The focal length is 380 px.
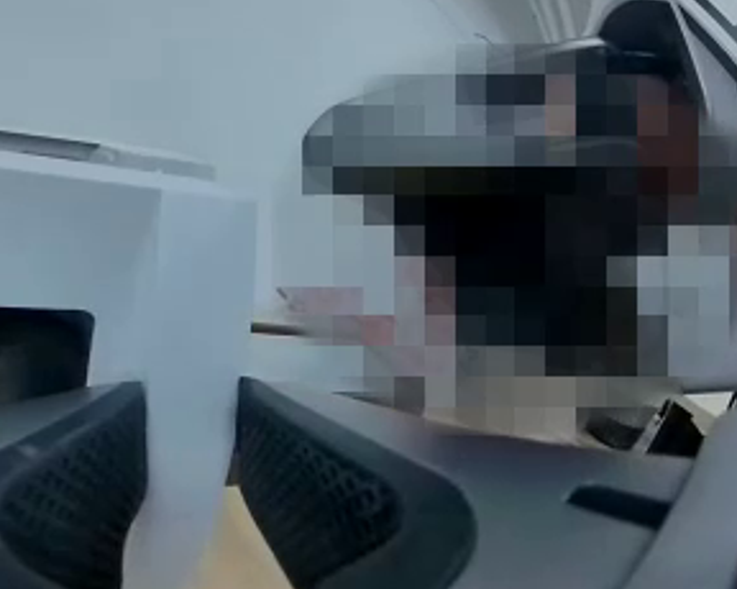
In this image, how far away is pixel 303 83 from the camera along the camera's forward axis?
1.490 meters

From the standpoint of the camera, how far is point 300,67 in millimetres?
1445

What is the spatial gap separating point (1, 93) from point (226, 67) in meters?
0.774

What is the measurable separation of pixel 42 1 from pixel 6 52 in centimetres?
17.5

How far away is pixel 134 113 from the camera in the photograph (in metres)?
0.907

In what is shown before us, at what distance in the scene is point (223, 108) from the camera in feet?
3.904

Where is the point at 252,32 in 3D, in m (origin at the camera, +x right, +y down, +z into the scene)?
(-0.351, -0.945, 1.163)

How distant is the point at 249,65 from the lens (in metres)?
1.214

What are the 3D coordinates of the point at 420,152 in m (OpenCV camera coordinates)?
(0.018, -0.043, 0.124)

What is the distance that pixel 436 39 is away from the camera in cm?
243.6

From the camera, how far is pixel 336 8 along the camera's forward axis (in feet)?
4.947

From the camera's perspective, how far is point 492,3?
3241 millimetres

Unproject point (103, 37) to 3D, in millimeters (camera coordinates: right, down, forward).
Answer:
(-670, -701, 723)

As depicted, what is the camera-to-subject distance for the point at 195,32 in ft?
3.182
